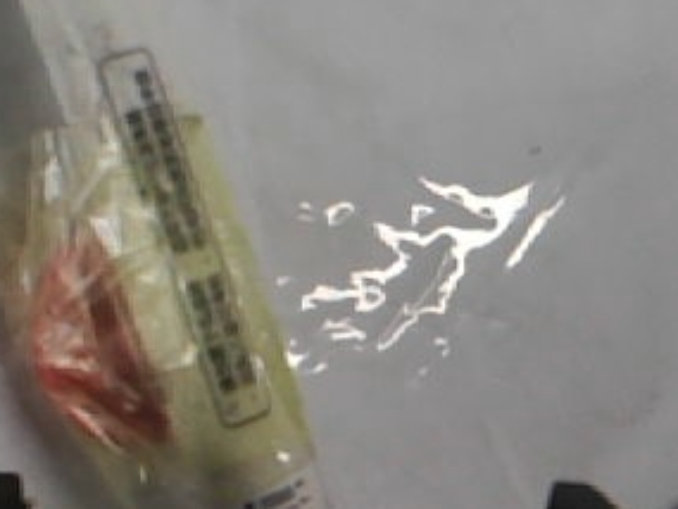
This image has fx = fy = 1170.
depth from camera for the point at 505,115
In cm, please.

19.3

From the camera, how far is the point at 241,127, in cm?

16.0

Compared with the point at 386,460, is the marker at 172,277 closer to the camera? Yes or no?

Yes

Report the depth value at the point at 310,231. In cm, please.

16.6

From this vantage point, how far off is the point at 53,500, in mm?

136

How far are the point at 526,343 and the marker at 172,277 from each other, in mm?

84

